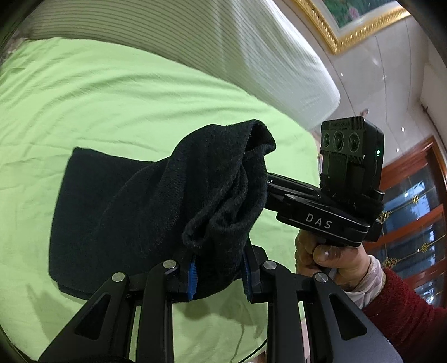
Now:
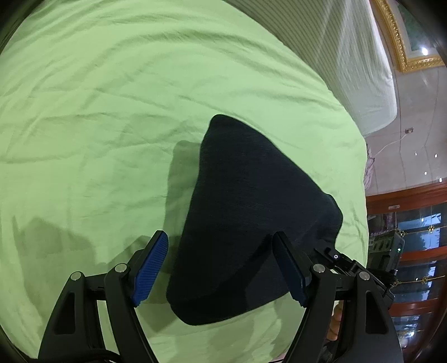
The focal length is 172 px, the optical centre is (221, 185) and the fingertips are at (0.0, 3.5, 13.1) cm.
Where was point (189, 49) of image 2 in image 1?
[89, 99]
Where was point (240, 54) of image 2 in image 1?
[132, 90]
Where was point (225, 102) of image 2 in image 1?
[113, 135]
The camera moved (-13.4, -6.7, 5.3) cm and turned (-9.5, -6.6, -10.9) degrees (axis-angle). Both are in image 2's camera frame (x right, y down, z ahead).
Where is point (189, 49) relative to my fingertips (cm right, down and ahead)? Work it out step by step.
Match in image 1: (89, 99)
Lens distortion: too large to triangulate
Depth ≈ 16.7 cm
Right of the camera ≈ -4.1 cm
Down from the camera ≈ -17.5 cm
From the fingertips = (right, down, depth) - fingertips = (-4.1, -17.5, 16.7) - (0.0, 3.5, 13.1) = (-4.1, -21.0, 3.6) cm
Is that point where the fingertips would close? no
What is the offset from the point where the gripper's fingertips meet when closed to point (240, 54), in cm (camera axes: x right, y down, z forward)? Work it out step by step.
Match in image 1: (132, 90)
Lens distortion: too large to triangulate
Depth ≈ 21.4 cm
Right of the camera ≈ 3.0 cm
Down from the camera ≈ -20.9 cm
From the fingertips = (right, down, depth) - fingertips = (3.0, -20.9, 21.4) - (0.0, 3.5, 13.1) = (3.0, -24.4, 8.3) cm
Is that point where the fingertips would close? no
